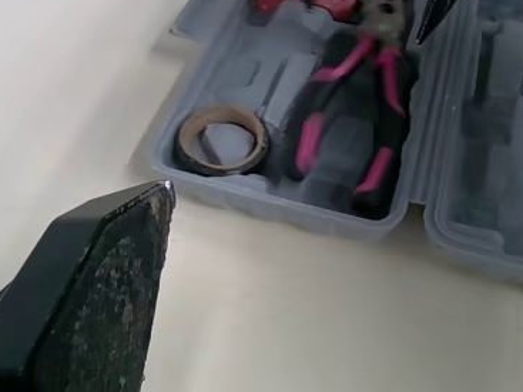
Question: hey, in this photo is the tool case at <489, 133> on the left or right side of the tape roll?
Answer: right

Question: With the gripper fingers opening to 1.1 inches, is the tape roll too wide to fit between them?
Answer: yes

